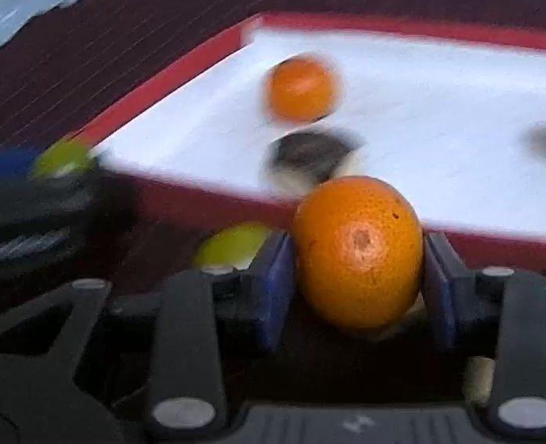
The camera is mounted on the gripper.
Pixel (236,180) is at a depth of 30.2 cm.
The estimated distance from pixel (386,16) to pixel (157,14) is 22.8 cm.
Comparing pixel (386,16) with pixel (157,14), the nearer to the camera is pixel (386,16).
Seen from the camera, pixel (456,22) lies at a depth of 44.3 cm.
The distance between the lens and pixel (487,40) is 33.7 cm.
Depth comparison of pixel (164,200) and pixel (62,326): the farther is pixel (164,200).
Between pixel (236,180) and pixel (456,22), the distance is 26.0 cm.
